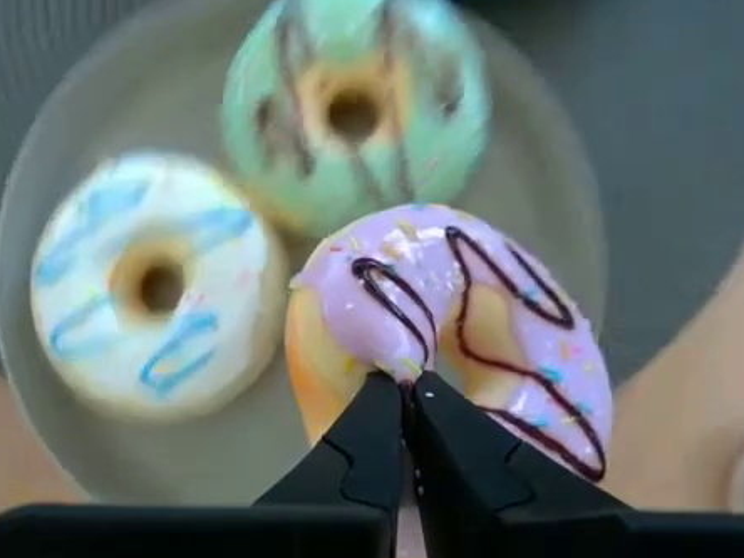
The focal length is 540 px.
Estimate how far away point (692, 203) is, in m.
0.195
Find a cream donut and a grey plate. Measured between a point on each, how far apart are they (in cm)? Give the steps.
Cream donut: pixel (149, 282), depth ≈ 16.9 cm
Grey plate: pixel (20, 248), depth ≈ 17.4 cm
Offset in the image plane ≈ 4.5 cm
Depth offset = 17.4 − 16.9 = 0.5 cm
Distance = √(offset in the image plane² + depth offset²) = √(4.5² + 0.5²) = 4.5 cm
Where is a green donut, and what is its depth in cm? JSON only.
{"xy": [351, 111], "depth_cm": 17.0}
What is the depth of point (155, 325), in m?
0.160
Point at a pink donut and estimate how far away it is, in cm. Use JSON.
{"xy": [465, 339], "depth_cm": 12.2}
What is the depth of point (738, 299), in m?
0.194
